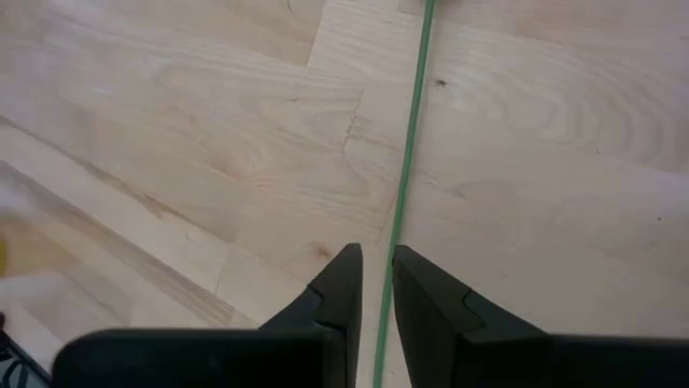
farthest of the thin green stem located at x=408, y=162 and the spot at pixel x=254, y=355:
The thin green stem located at x=408, y=162.
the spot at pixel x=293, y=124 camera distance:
0.244 meters.
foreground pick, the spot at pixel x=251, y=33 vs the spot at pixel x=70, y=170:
The spot at pixel x=251, y=33.
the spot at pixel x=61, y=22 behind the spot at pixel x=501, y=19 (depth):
0.146 meters.
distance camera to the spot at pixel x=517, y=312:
0.195 meters.
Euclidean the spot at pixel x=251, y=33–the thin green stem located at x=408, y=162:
0.152 meters.
